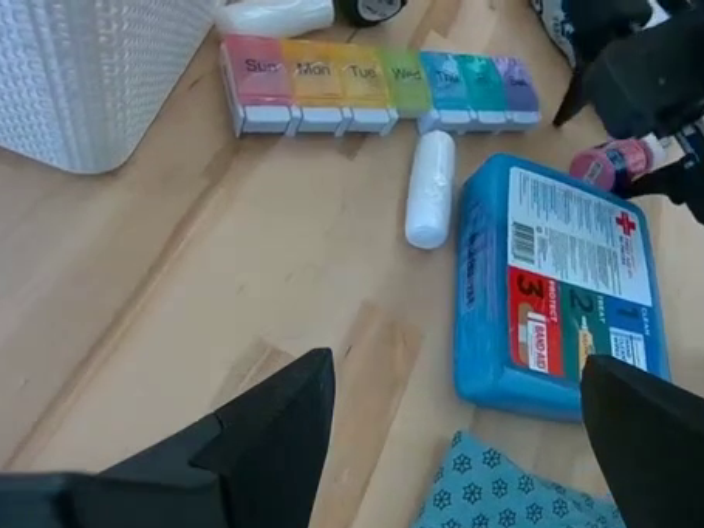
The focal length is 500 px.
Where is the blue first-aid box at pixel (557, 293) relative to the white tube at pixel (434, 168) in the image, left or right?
right
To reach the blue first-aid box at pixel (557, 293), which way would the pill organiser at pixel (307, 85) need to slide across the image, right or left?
right
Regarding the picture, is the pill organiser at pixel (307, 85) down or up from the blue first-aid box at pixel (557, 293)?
up
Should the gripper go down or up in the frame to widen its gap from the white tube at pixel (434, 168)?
down
